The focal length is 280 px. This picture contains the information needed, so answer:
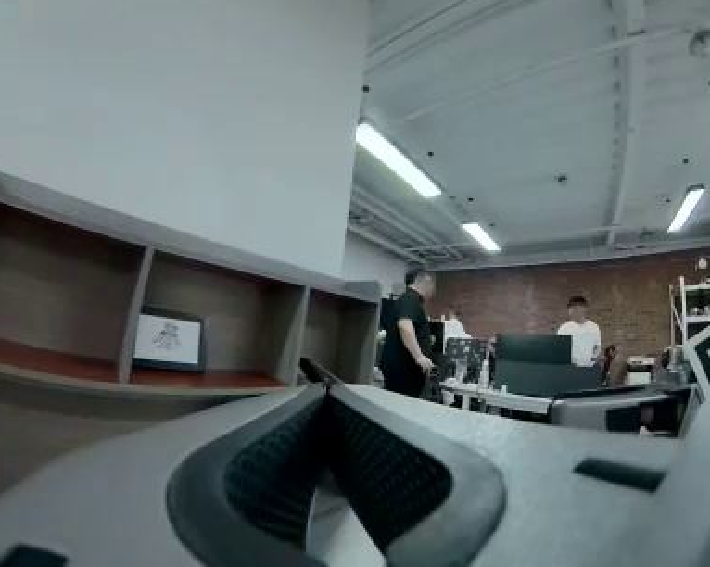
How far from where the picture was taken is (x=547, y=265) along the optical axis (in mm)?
4433

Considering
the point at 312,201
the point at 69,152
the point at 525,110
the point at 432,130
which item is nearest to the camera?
the point at 69,152

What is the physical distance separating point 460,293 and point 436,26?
4.495 metres

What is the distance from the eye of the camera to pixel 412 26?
1216 mm

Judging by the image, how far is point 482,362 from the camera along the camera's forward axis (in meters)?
2.352

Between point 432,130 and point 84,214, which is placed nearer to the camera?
point 84,214

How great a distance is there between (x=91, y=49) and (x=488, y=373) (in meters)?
2.804

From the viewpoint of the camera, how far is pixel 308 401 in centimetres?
10.1

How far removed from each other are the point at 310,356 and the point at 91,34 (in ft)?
3.016

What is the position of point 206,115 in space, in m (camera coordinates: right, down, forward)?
(-0.327, -0.376, 0.505)

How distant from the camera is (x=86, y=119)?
1.042 ft

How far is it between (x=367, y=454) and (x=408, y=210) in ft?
12.570

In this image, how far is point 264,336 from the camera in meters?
0.610

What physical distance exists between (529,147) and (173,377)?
2.917 metres

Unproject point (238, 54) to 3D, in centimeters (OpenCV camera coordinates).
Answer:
(-29.3, -60.0, 54.9)

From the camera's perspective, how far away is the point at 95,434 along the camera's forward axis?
347mm

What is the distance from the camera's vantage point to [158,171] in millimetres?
439

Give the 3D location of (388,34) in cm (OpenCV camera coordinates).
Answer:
(24.3, -145.1, 128.4)

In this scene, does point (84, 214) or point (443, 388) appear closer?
point (84, 214)

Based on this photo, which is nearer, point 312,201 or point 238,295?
point 238,295

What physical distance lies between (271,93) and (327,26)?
506 millimetres

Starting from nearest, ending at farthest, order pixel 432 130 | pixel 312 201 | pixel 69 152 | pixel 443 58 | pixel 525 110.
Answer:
pixel 69 152
pixel 312 201
pixel 443 58
pixel 525 110
pixel 432 130

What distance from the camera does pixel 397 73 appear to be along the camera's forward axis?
1.583 m
